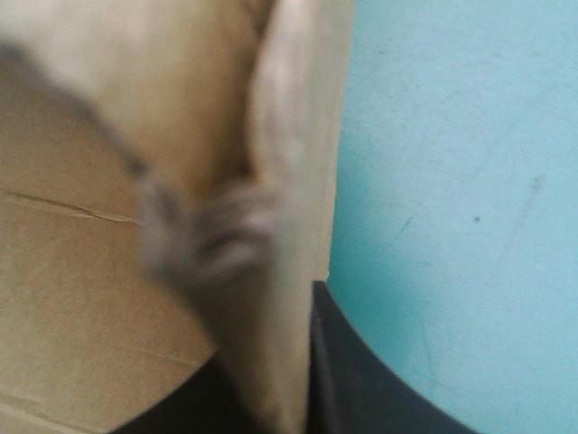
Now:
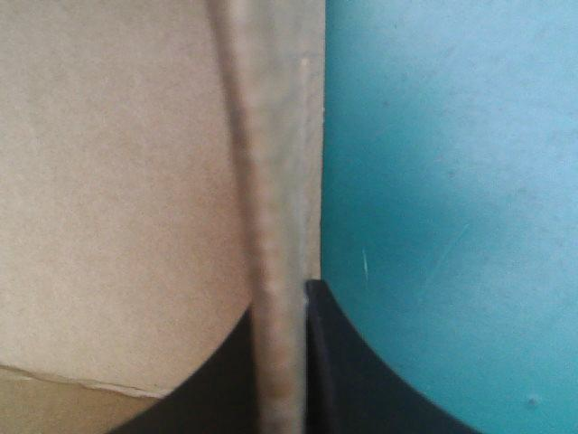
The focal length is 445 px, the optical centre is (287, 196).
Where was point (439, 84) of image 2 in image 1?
[410, 36]
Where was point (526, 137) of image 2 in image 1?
[458, 61]
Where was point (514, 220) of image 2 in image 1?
[456, 106]
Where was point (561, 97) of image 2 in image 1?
[472, 40]
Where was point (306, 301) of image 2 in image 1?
on the gripper
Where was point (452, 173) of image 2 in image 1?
[420, 82]
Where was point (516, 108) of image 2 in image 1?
[451, 47]
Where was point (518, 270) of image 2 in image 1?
[461, 135]
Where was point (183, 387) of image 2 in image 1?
on the gripper
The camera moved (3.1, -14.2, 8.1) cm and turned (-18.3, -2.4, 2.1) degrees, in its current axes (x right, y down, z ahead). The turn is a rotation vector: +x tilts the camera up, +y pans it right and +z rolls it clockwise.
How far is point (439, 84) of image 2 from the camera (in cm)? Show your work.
Same point in image 1: (410, 36)
Lens distortion: small
Without the rotation = (410, 36) rotated by (18.3, 2.4, -2.1) degrees = (447, -163)
Disparity in y = -163 − 84 = -247 px
Pixels from centre = -163 − 196 = -359 px
Depth = (focal length × move down − pixels from centre × move ahead) ÷ disparity = (445 × (-14.2) − (-359) × 8.1) ÷ (-247) = (-6319 − (-2907.9)) ÷ (-247) = -3411.1 ÷ (-247) = 13.8 cm
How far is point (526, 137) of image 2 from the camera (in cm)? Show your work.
Same point in image 1: (458, 61)
Lens distortion: small
Without the rotation = (458, 61) rotated by (18.3, 2.4, -2.1) degrees = (503, -131)
Disparity in y = -131 − 137 = -268 px
Pixels from centre = -131 − 196 = -327 px
Depth = (focal length × move down − pixels from centre × move ahead) ÷ disparity = (445 × (-14.2) − (-327) × 8.1) ÷ (-268) = (-6319 − (-2648.7)) ÷ (-268) = -3670.3 ÷ (-268) = 13.7 cm
